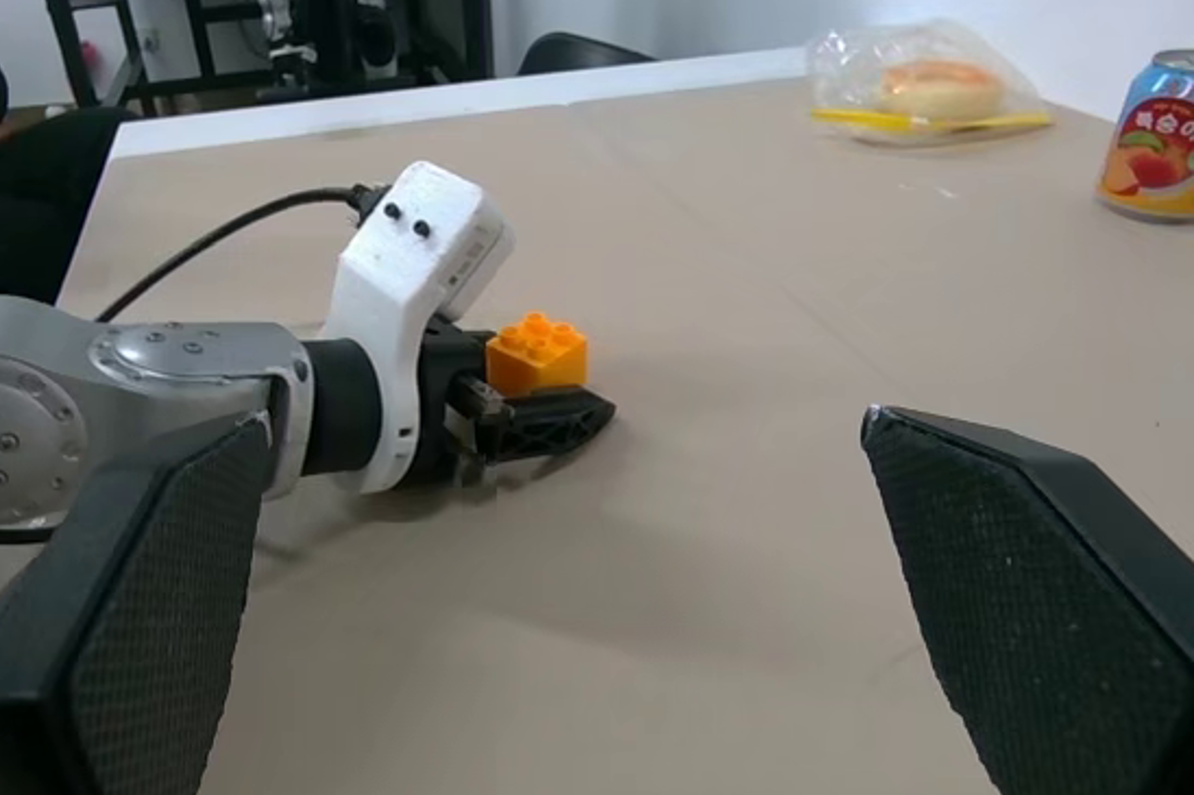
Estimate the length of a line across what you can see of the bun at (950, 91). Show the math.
Real size ≈ 9.8 cm
Edges: (881, 91), (1003, 91)
Size in the image = 1003 - 881 = 122 px
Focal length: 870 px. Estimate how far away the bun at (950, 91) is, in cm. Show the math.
Depth = focal length × real size / size in the image = 870 × 9.8 / 122 = 69.9 cm
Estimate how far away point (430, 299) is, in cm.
28.2
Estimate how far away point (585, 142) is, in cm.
68.8
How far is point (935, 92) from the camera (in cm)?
66.0
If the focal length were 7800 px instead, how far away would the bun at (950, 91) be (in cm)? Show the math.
Depth = focal length × real size / size in the image = 7800 × 9.8 / 122 = 626.6 cm
